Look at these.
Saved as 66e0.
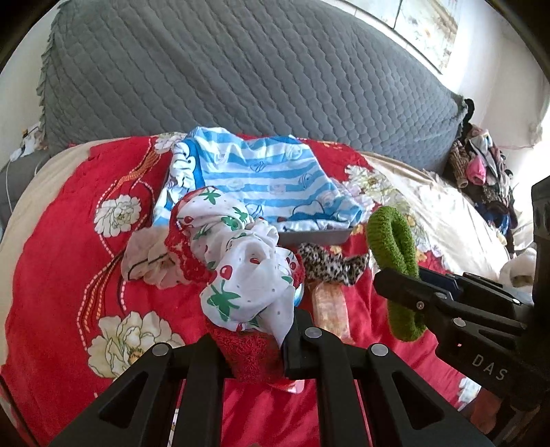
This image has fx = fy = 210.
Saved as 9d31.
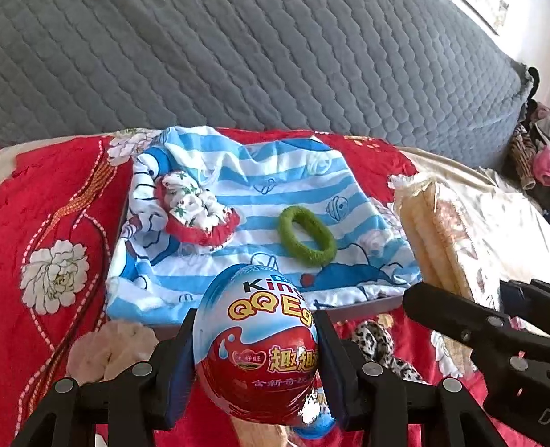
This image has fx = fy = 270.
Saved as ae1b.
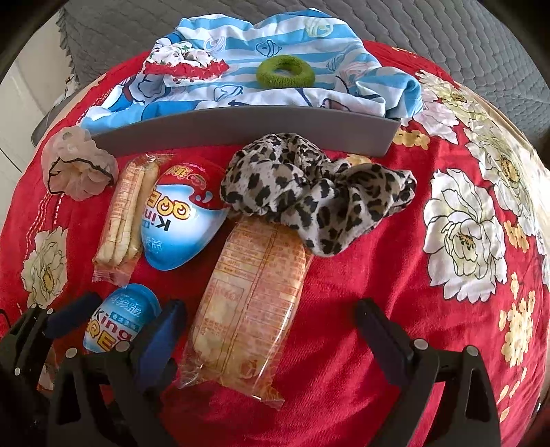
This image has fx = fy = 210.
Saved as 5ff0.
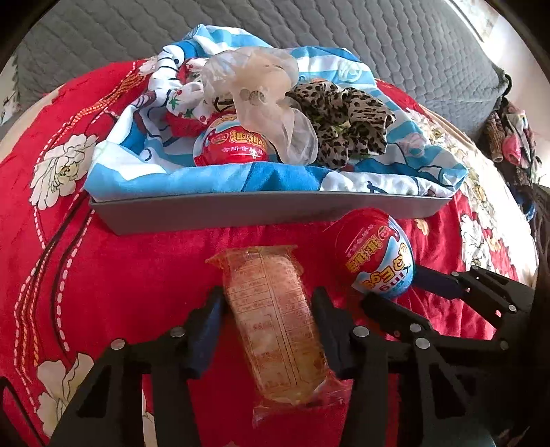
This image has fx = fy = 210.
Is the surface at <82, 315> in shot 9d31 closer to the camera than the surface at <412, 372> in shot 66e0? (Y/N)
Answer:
N.
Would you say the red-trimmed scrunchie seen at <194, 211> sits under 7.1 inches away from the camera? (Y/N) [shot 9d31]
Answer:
N.
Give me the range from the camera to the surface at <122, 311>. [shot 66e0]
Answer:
Roughly 7.2 inches.
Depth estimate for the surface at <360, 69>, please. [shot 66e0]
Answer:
Roughly 22.8 inches.
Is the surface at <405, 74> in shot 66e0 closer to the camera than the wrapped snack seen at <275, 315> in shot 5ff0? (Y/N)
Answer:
N.
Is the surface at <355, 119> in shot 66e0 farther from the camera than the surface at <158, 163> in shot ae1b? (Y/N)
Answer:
Y.
